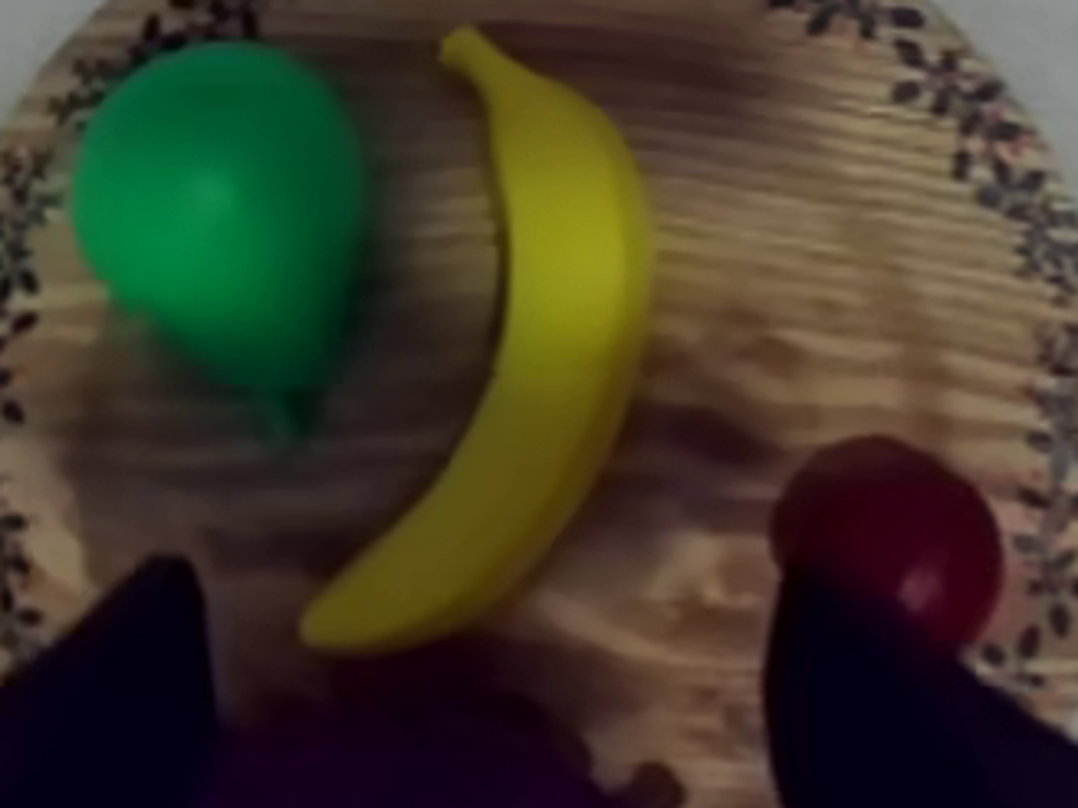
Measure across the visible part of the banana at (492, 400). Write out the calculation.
Actual size ≈ 12.7 cm
Opposite edges: (435, 636), (568, 91)
Size in pixels = √((568 - 435)² + (636 - 91)²) = 561 px
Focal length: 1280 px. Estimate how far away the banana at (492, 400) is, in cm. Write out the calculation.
Distance = focal length × actual size / size in pixels = 1280 × 12.7 / 561 = 29.0 cm
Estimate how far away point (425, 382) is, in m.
0.306
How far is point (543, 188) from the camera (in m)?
0.278
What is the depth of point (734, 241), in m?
0.305
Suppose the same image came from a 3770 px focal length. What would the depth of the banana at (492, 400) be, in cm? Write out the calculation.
Distance = focal length × actual size / size in pixels = 3770 × 12.7 / 561 = 85.3 cm
